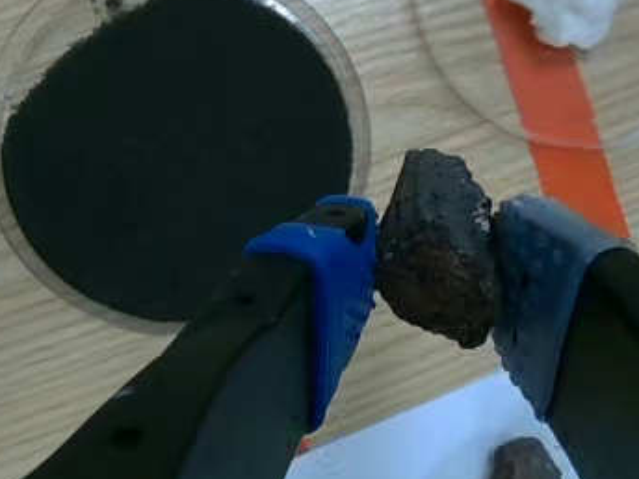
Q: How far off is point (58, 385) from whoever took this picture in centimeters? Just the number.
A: 18.5
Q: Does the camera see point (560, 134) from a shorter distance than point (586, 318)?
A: no
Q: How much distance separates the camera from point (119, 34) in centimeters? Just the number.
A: 18.1
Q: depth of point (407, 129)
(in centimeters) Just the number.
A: 19.4
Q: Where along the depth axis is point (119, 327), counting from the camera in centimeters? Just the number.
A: 18.6
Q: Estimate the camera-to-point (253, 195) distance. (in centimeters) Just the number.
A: 18.6
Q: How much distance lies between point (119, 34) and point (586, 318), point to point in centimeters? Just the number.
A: 13.0
